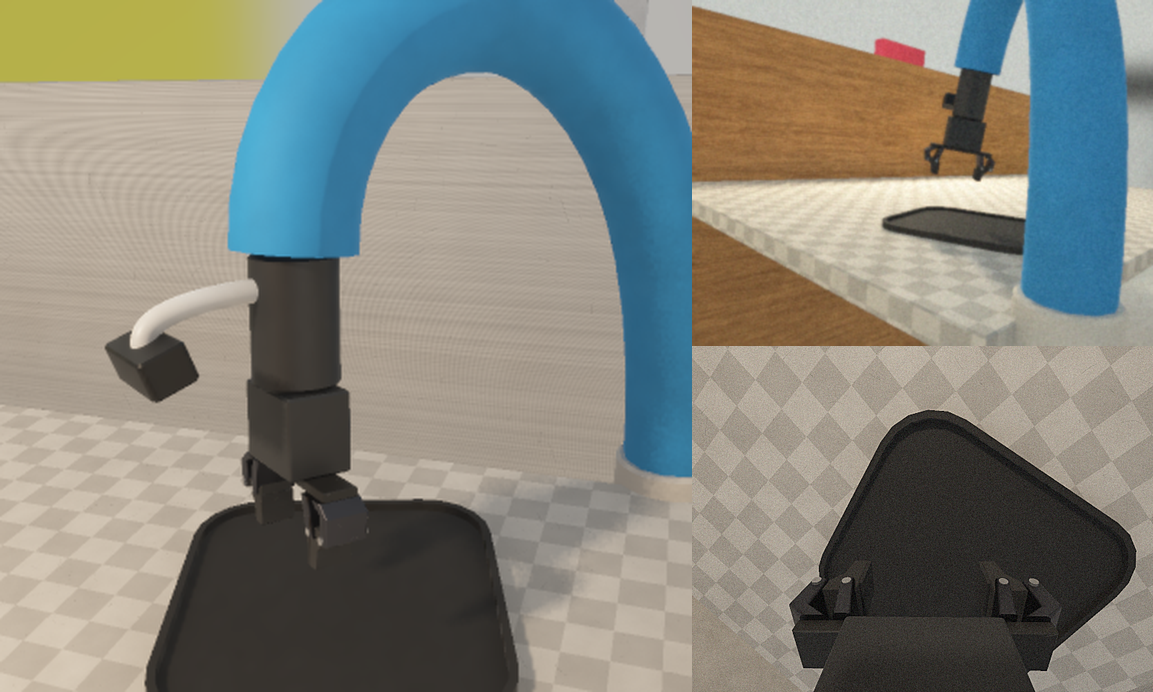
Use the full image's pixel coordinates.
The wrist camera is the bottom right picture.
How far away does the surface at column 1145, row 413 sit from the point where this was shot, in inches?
6.5in.
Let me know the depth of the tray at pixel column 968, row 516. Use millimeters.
200mm.
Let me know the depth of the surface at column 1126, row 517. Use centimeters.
18.7cm.
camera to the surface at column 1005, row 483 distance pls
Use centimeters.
18.8cm.
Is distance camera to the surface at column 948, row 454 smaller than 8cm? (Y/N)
N.
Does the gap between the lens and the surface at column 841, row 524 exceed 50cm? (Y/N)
N.
